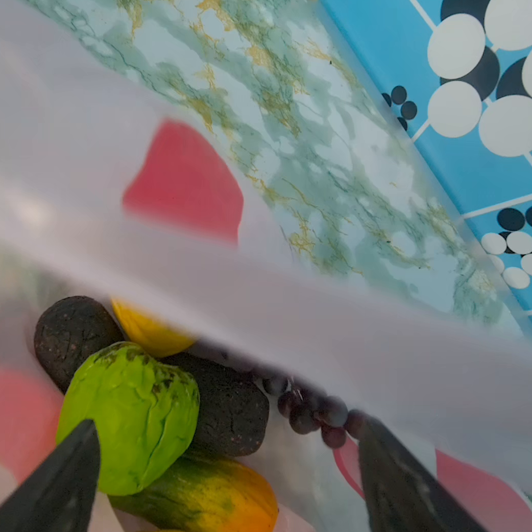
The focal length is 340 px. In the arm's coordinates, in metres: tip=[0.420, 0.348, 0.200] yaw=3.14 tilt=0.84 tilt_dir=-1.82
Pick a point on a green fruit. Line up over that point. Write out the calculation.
Green fruit: pixel (130, 416)
Where the gripper would land: (173, 407)
Error right in the picture: about -0.022 m
Error up in the picture: about -0.003 m
Picture right, in the arm's axes = (cos(yaw), sin(yaw)) = (cos(3.14), sin(3.14)) = (-1.000, 0.002)
Picture up, in the arm's axes = (-sin(yaw), cos(yaw)) = (-0.002, -1.000)
Move = error right * picture right + error up * picture up = -0.022 * (-1.000, 0.002) + (-0.003) * (-0.002, -1.000) = (0.022, 0.003) m
Goal = tip + move = (0.420, 0.348) + (0.022, 0.003) = (0.442, 0.351) m
Distance to move = sqrt(0.022^2 + 0.003^2) = 0.022 m
Already lined up (within 0.02 m)? 0.022 >= 0.02, so no
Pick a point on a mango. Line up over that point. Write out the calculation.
Mango: pixel (204, 501)
Where the gripper would land: (173, 407)
Error right in the picture: about 0.025 m
Error up in the picture: about -0.049 m
Picture right, in the arm's axes = (cos(yaw), sin(yaw)) = (cos(3.14), sin(3.14)) = (-1.000, 0.002)
Picture up, in the arm's axes = (-sin(yaw), cos(yaw)) = (-0.002, -1.000)
Move = error right * picture right + error up * picture up = 0.025 * (-1.000, 0.002) + (-0.049) * (-0.002, -1.000) = (-0.025, 0.049) m
Goal = tip + move = (0.420, 0.348) + (-0.025, 0.049) = (0.395, 0.397) m
Distance to move = sqrt((-0.025)^2 + 0.049^2) = 0.055 m
Already lined up (within 0.02 m)? 0.055 >= 0.02, so no
